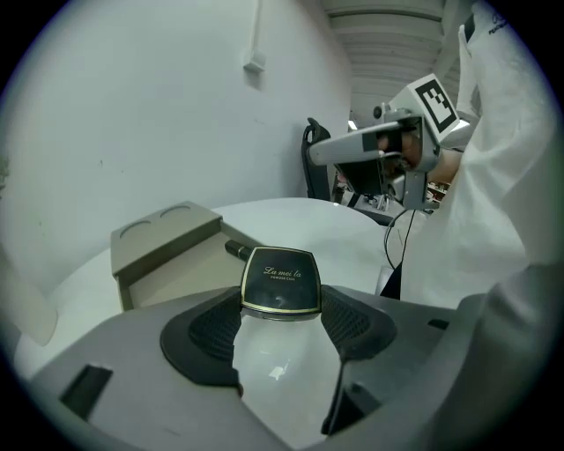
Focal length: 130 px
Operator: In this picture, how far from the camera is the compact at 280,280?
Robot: It's roughly 9.4 centimeters from the lens.
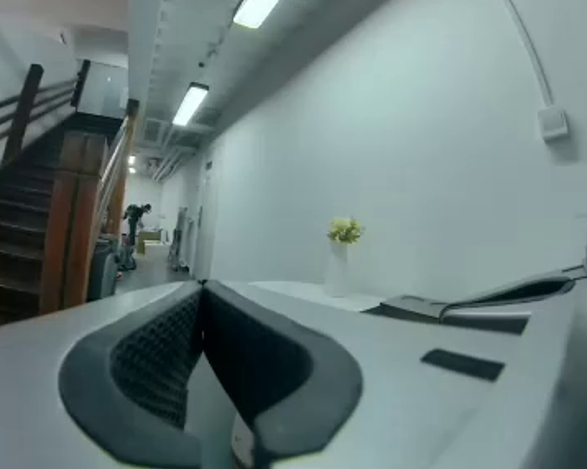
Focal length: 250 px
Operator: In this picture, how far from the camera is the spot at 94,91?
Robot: It's roughly 277.7 centimeters from the lens.
